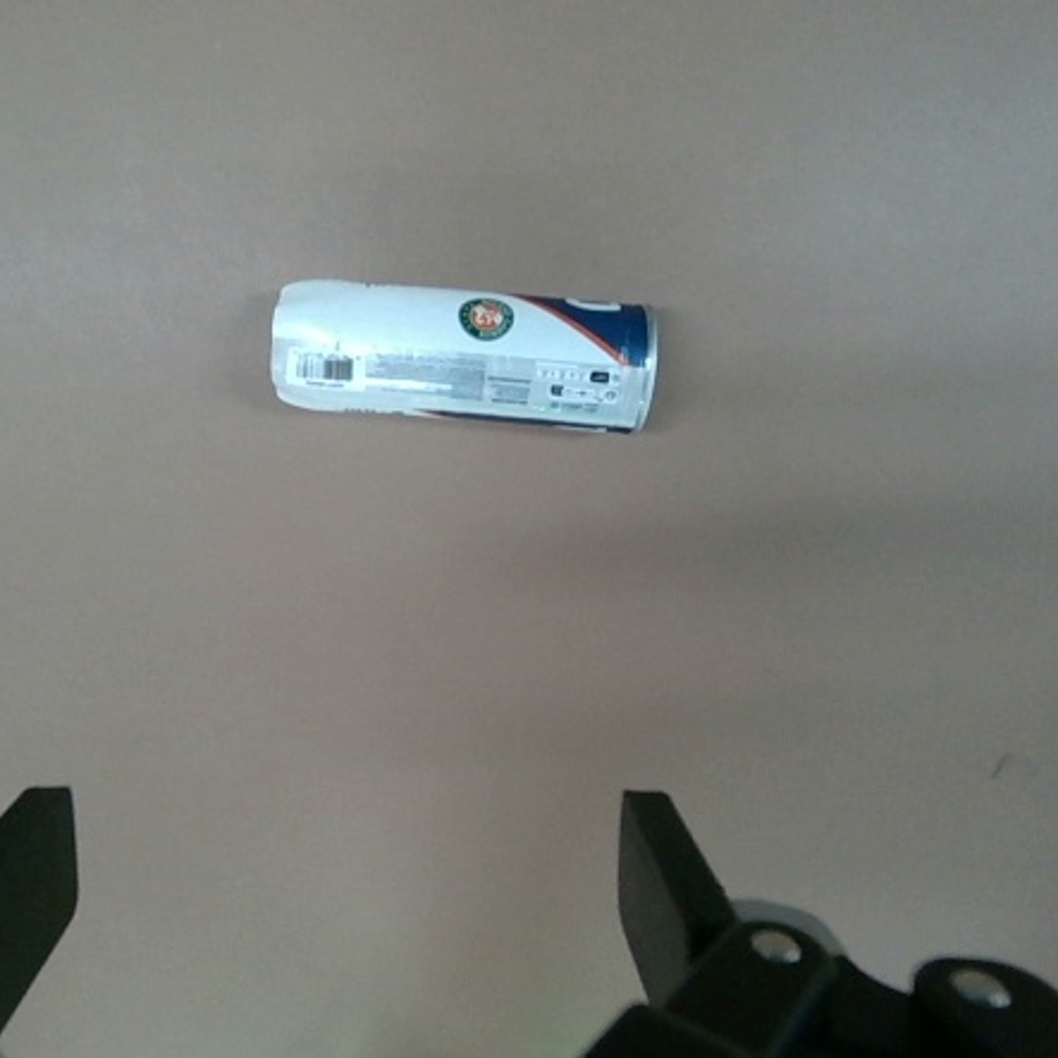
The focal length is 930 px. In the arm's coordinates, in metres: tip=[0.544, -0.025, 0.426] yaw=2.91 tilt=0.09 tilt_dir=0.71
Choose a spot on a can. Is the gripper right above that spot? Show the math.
Can: pixel (423, 352)
Going straight down, the gripper lands at: (425, 485)
Offset right in the picture ≈ 0.003 m
Offset up in the picture ≈ 0.085 m
Picture right, in the arm's axes = (cos(yaw), sin(yaw)) = (cos(2.91), sin(2.91)) = (-0.973, 0.230)
Picture up, in the arm's axes = (-sin(yaw), cos(yaw)) = (-0.230, -0.973)
Move = offset right × picture right + offset up × picture up = 0.003 × (-0.973, 0.230) + 0.085 × (-0.230, -0.973) = (-0.022, -0.082) m
Target = tip + move = (0.544, -0.025) + (-0.022, -0.082) = (0.522, -0.107) m
Length of the move = √((-0.022)² + (-0.082)²) = 0.085 m
Lined up (within 0.02 m)? 0.085 ≥ 0.02, so no
